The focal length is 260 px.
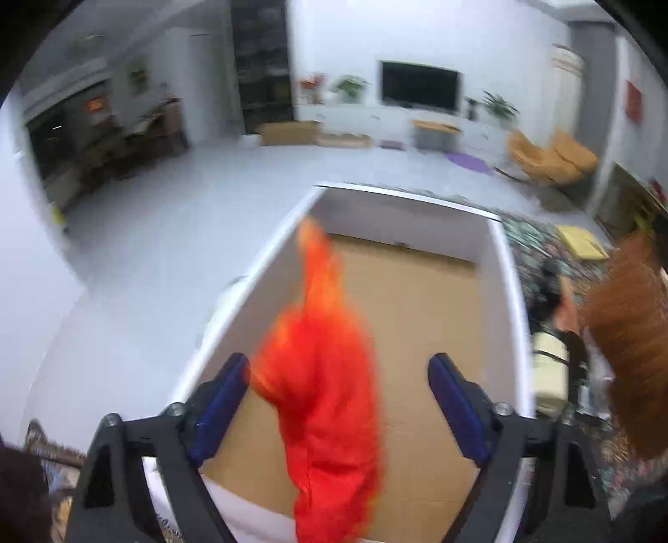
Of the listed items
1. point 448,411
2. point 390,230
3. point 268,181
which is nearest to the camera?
point 448,411

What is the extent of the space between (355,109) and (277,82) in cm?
100.5

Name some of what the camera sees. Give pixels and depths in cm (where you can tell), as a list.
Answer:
- orange-red soft toy [321, 376]: 12.8 cm
- pale floor [166, 233]: 157.8 cm
- white-walled box [409, 196]: 38.6 cm
- person [567, 313]
- brown toy [634, 334]

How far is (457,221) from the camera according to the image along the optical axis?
1.244 ft

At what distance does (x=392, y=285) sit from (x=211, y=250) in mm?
1346

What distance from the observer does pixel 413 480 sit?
0.202 m

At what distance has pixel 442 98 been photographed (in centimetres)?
202.2

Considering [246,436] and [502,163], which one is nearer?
[246,436]

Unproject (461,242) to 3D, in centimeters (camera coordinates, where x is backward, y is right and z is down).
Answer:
(-40.1, 21.3, -7.6)

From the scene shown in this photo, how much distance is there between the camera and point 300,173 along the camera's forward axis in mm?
2005

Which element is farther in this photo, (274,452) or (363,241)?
(363,241)

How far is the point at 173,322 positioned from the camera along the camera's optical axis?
1079 millimetres

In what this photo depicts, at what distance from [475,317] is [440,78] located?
283.4cm

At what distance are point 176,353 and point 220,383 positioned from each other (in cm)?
114.9

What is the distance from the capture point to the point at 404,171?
1931 mm

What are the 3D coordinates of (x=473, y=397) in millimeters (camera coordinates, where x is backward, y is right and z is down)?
(-73, 46, 38)

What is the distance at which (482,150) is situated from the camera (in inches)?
86.62

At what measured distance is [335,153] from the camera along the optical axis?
2.269 metres
